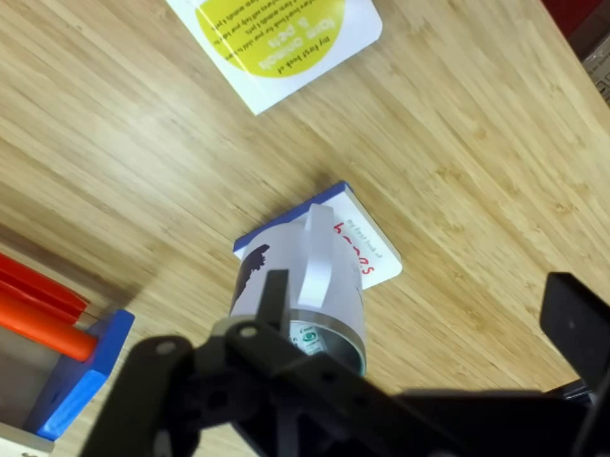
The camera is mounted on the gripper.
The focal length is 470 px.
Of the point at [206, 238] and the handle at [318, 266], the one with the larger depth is the point at [206, 238].
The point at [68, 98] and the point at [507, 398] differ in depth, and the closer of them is the point at [507, 398].
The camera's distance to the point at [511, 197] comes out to thirteen inches.
